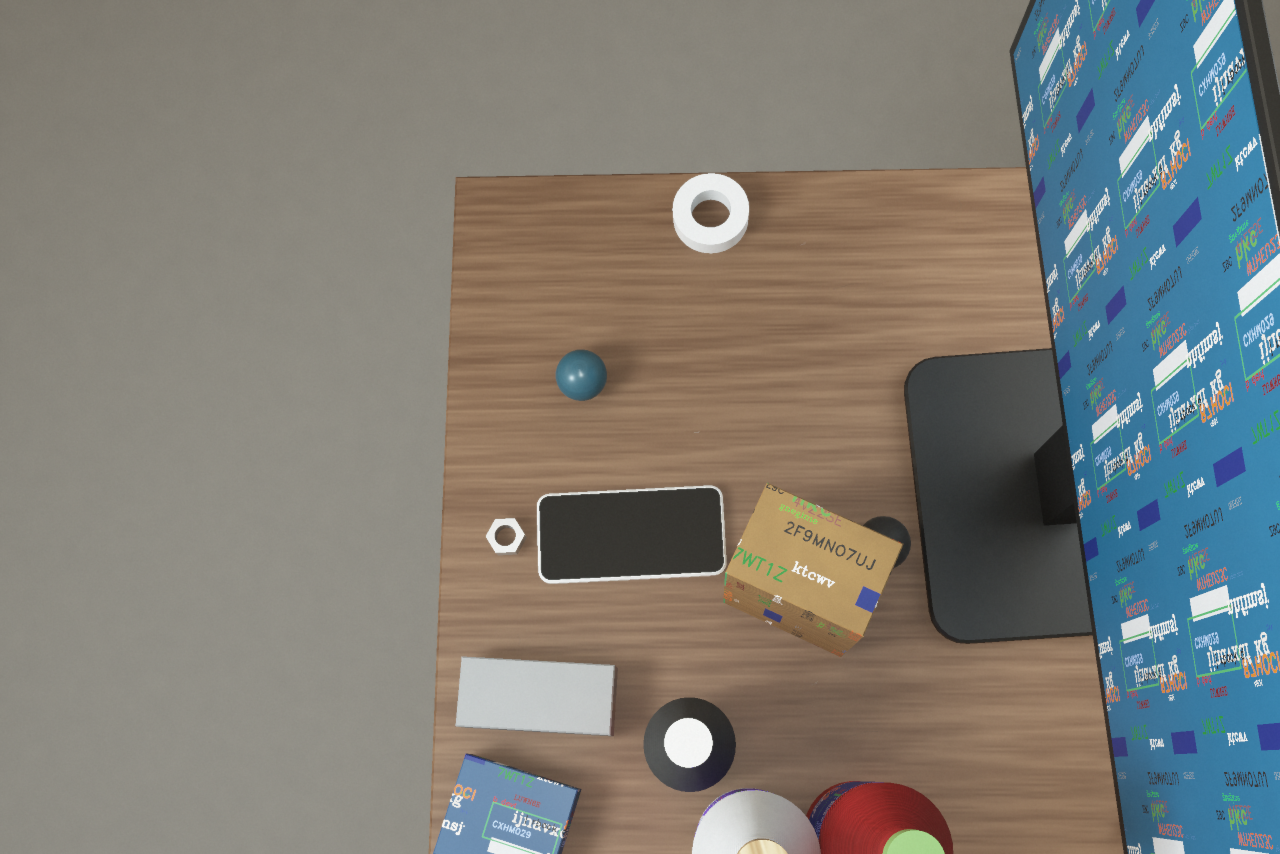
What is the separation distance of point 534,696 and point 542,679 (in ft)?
0.04

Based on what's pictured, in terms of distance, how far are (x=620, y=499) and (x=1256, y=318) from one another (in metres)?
0.54

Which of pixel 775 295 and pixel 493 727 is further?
pixel 775 295

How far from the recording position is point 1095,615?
2.871 feet

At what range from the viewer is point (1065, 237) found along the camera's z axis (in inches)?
34.67

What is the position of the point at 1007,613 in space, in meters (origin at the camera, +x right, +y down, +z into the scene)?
(0.270, 0.137, 1.014)

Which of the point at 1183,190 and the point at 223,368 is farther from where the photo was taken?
the point at 223,368

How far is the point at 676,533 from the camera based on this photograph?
3.420 feet

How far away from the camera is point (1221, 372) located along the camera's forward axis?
0.64m

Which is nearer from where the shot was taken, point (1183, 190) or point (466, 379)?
point (1183, 190)

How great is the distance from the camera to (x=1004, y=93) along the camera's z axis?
203.5 cm

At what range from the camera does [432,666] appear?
1.87 meters

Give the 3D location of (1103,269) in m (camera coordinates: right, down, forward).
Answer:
(0.271, -0.092, 0.807)

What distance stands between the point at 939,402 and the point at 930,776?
0.912ft

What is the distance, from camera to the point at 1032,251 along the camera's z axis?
1.09 m

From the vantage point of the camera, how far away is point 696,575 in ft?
3.40

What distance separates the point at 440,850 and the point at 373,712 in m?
0.92
